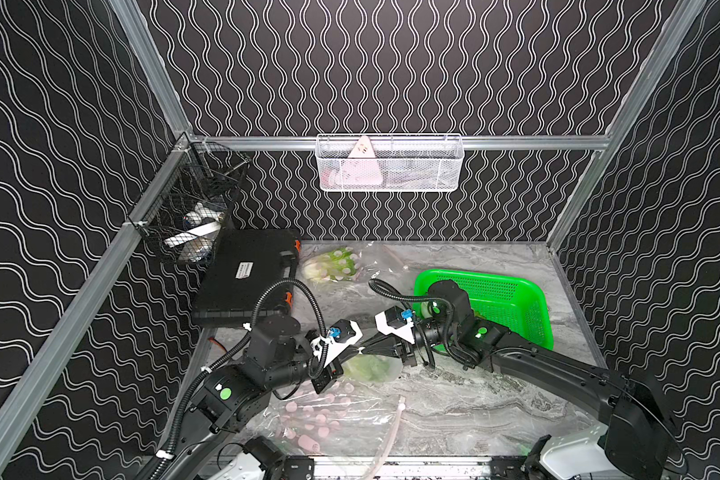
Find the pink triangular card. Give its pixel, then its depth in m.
(362, 167), 0.882 m
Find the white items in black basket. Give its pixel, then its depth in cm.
(201, 225), 76.7 cm
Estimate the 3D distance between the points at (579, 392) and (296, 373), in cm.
42.4
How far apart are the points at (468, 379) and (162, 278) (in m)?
0.847
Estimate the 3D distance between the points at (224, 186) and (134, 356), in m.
0.486
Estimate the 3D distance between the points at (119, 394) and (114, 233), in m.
0.339
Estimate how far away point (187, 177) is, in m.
0.994
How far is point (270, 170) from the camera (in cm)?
105.5
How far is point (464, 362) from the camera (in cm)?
59.6
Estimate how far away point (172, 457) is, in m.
0.425
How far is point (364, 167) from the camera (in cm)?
88.1
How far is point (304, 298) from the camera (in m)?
1.079
